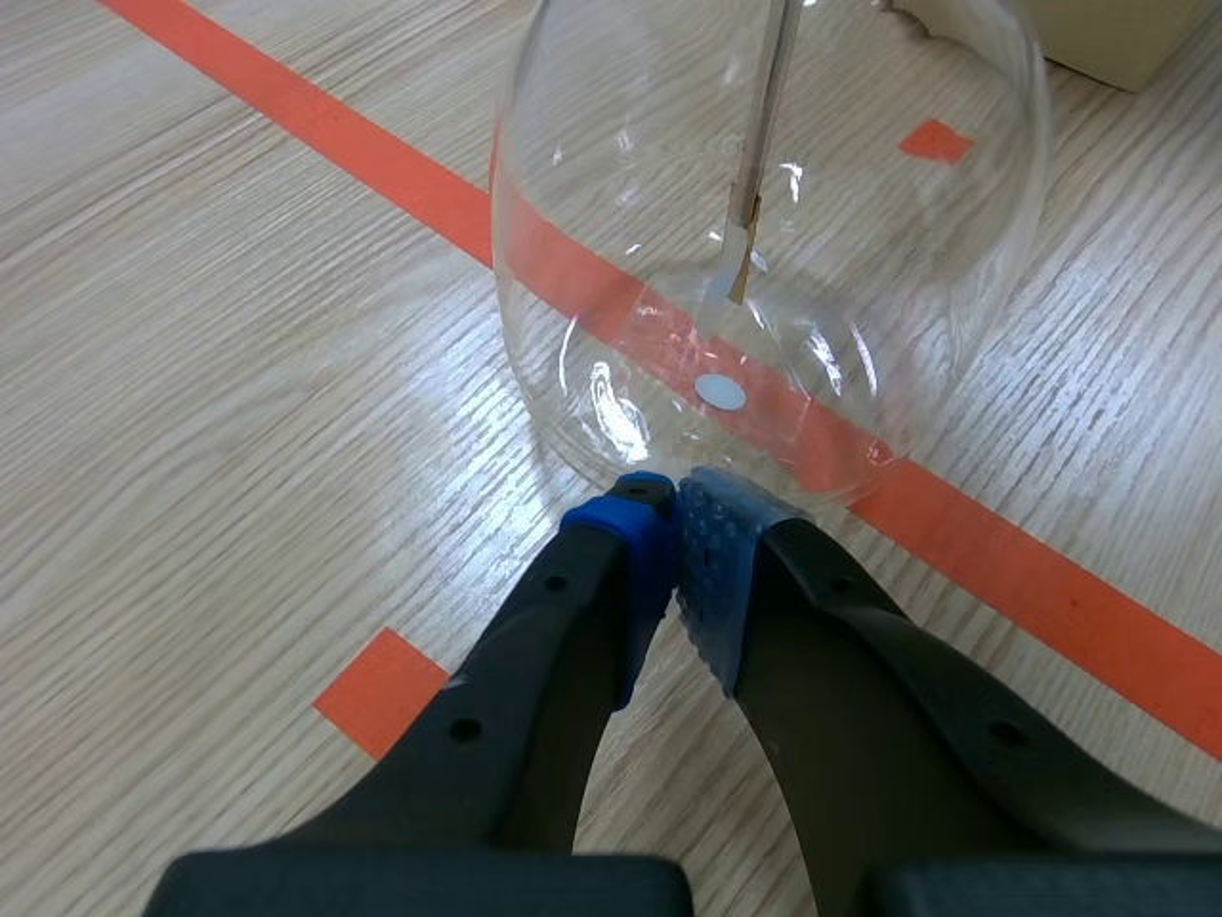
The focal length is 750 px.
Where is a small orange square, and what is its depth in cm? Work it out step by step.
Pixel: (384, 688)
Opposite edges: (346, 732), (417, 650)
Span in the image = √((417 − 346)² + (732 − 650)²) = 108 px
Physical span ≈ 1.9 cm
Depth = focal length × physical span ÷ span in the image = 750 × 1.9 ÷ 108 = 13.2 cm
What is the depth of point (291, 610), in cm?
15.1
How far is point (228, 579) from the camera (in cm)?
15.4
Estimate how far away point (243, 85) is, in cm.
23.9
